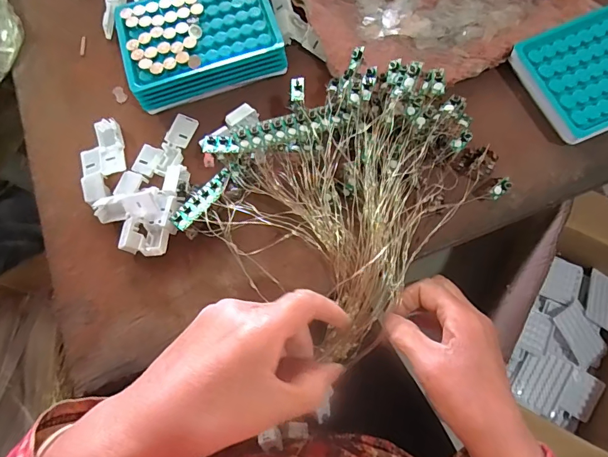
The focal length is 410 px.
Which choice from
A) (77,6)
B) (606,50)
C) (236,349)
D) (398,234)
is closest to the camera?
(236,349)

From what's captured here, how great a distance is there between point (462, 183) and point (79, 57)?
0.383 meters

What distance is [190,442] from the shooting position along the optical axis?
0.200 metres

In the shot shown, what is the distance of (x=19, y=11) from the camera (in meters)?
0.433

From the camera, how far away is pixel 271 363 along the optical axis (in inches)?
8.45

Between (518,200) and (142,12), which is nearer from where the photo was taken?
(518,200)

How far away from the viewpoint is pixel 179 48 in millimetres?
352

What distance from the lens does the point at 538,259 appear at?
75.8 cm

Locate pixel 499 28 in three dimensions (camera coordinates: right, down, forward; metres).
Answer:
(0.169, -0.173, 0.357)

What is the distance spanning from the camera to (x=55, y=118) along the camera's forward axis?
0.379m

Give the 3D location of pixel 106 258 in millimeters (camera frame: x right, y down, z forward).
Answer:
(-160, 25, 334)

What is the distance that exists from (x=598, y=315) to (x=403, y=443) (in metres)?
0.631

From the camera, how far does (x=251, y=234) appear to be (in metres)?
0.323

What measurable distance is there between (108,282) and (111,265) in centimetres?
1.4

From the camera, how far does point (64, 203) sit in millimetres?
351

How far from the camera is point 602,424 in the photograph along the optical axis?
840 mm

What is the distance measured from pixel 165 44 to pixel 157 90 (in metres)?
0.041

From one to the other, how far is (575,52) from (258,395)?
0.361 metres

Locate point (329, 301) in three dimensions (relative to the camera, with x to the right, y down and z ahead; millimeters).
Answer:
(15, 44, 249)

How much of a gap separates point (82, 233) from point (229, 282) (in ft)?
0.437

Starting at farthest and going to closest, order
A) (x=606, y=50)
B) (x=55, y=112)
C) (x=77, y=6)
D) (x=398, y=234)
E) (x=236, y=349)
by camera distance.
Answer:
(x=77, y=6) > (x=55, y=112) > (x=606, y=50) > (x=398, y=234) > (x=236, y=349)

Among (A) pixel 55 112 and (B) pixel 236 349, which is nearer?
(B) pixel 236 349
